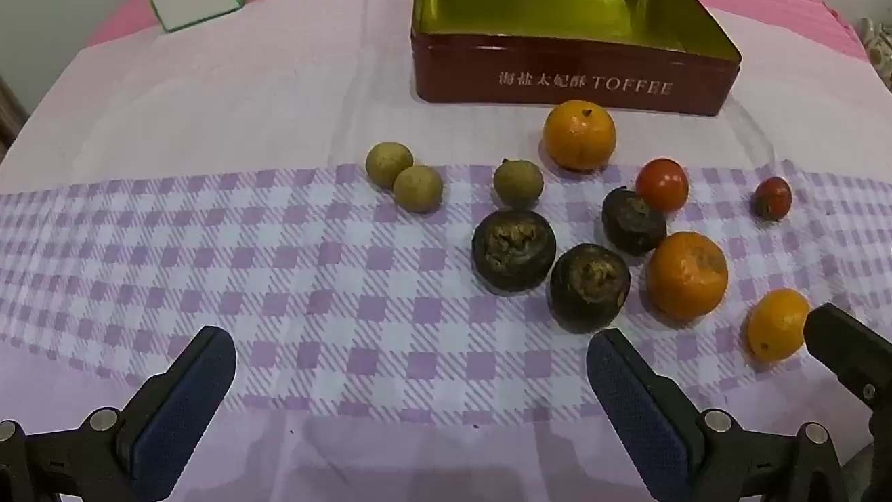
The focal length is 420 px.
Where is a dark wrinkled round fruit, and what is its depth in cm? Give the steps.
Location: (515, 249)
Edges: (472, 251), (556, 251)
Span in the image = 556 - 472 = 84 px
True span: about 3.8 cm
Distance from the camera = focal length * true span / span in the image = 420 * 3.8 / 84 = 19.0 cm
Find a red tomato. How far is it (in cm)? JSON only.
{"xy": [662, 185], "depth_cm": 19.0}
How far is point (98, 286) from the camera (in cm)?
20.5
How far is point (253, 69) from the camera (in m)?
0.311
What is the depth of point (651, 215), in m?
0.180
